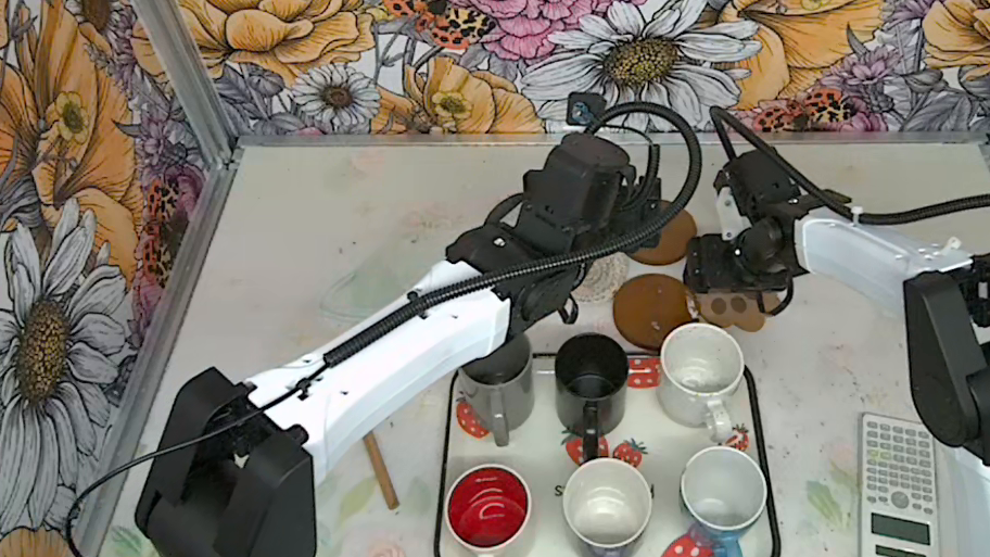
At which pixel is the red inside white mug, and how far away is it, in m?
(487, 507), 0.860 m
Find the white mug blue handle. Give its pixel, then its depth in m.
(722, 488), 0.872 m
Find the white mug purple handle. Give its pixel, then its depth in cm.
(606, 503), 87.8 cm
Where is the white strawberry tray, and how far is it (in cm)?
(651, 495), 80.2 cm
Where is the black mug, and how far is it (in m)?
(591, 369), 0.931 m
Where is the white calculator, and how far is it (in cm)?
(900, 510), 87.3 cm
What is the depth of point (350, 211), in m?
1.161
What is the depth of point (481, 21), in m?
1.130
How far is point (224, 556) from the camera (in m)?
0.455
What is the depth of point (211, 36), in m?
1.146
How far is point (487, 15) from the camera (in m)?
1.122
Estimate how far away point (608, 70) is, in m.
1.196
